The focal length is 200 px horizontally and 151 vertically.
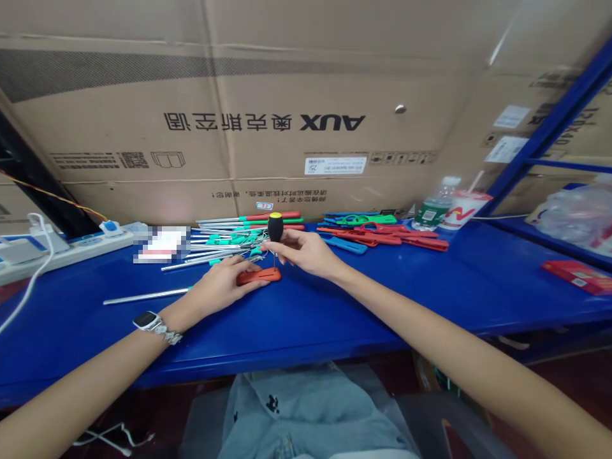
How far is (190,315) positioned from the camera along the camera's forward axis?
9.67 inches

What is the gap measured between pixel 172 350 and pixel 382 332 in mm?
286

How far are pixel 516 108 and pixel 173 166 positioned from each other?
76.1 cm

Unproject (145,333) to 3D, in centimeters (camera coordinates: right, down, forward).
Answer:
(-18.1, 15.6, 21.4)

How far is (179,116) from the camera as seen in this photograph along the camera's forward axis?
348mm

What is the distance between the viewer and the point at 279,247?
1.007ft

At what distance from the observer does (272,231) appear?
0.304 metres

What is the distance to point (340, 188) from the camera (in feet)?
1.760

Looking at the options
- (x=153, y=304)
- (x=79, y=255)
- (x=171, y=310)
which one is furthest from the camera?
(x=79, y=255)

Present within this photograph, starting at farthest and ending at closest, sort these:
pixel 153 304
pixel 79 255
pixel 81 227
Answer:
pixel 81 227 > pixel 79 255 > pixel 153 304

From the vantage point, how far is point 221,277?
0.289m

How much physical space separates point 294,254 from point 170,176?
1.198 feet

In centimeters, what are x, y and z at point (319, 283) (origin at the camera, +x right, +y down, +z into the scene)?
(2.3, 13.4, 38.6)

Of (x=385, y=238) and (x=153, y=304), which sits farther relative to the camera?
(x=385, y=238)

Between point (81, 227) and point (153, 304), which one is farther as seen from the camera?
point (81, 227)

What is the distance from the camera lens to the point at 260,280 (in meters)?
0.346

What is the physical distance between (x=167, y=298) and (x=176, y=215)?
0.900ft

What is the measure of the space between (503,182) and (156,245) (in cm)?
94.4

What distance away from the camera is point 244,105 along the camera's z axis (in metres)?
0.361

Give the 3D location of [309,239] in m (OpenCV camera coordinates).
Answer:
(0.005, 0.021, 0.309)

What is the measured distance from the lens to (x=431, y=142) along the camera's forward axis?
0.501m

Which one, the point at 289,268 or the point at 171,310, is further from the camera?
the point at 289,268

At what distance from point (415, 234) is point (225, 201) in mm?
491
